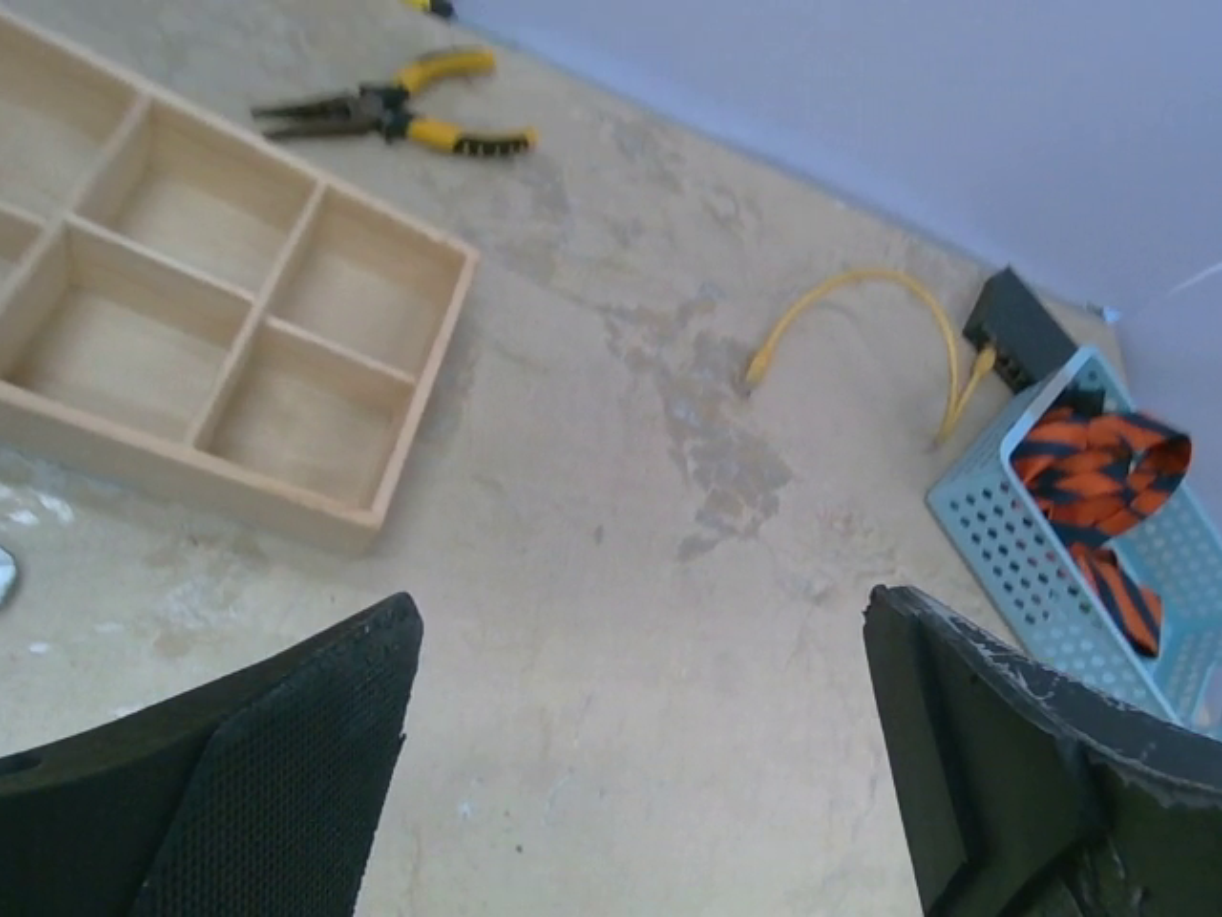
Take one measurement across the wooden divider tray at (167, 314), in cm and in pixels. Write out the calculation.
Actual size: about 16.5 cm
Opposite edges: (67, 462), (187, 103)
Size in the image = sqrt((187 - 67)^2 + (462 - 103)^2) = 379 px
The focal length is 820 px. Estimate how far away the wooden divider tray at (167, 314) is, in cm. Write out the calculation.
Distance from the camera = focal length * actual size / size in the image = 820 * 16.5 / 379 = 35.7 cm
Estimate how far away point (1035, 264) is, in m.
0.852
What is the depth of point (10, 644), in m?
0.310
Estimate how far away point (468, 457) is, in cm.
43.9
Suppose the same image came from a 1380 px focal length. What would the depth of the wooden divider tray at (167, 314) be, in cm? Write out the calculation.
Distance from the camera = focal length * actual size / size in the image = 1380 * 16.5 / 379 = 60.1 cm
